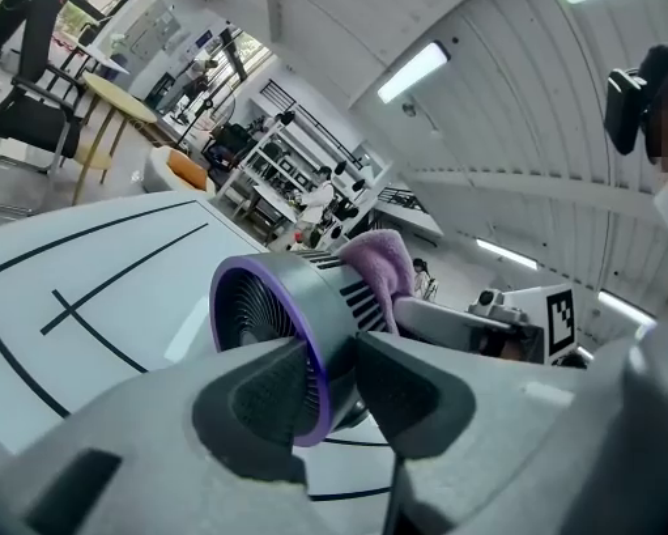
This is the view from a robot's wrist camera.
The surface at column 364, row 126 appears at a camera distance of 321cm.
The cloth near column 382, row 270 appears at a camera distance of 15cm.
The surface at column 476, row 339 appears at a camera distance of 14cm.
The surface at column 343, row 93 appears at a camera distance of 281cm.
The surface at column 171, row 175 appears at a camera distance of 150cm.
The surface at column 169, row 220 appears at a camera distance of 31cm.
